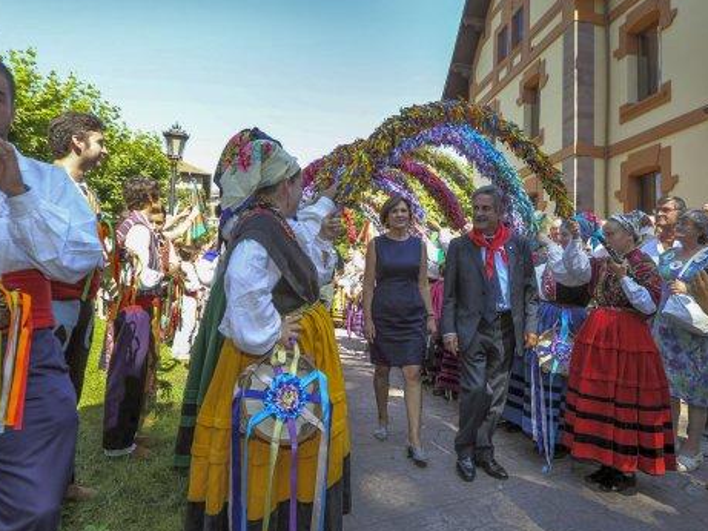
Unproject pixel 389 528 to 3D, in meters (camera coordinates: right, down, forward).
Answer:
(0.20, 1.46, 3.23)

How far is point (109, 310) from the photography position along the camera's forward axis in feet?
14.7

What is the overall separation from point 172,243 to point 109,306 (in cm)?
108

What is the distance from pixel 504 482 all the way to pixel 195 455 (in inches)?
90.4

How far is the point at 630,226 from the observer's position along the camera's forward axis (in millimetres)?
3891

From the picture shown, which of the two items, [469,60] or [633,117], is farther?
[469,60]

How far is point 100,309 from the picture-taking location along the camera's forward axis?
15.5m

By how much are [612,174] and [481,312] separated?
11214 mm

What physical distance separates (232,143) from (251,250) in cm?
70

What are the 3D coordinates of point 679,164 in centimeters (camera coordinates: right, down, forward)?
(652, -201, 1143)

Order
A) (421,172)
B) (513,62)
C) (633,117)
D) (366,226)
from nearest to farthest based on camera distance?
(421,172) → (366,226) → (633,117) → (513,62)

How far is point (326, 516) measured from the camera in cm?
264

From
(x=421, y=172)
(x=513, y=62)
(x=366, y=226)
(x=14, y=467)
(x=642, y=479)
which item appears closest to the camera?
(x=14, y=467)

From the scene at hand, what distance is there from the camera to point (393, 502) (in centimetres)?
359

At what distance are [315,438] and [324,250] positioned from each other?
1907mm

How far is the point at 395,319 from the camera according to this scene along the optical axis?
4634mm

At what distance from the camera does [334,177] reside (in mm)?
4586

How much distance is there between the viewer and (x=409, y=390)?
437 centimetres

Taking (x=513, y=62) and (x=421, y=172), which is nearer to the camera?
(x=421, y=172)

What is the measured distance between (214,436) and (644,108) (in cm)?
1278

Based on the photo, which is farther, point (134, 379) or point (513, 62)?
point (513, 62)

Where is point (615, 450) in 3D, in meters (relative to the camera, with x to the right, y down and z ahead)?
(1.69, 1.20, 3.71)

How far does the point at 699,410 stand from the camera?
163 inches
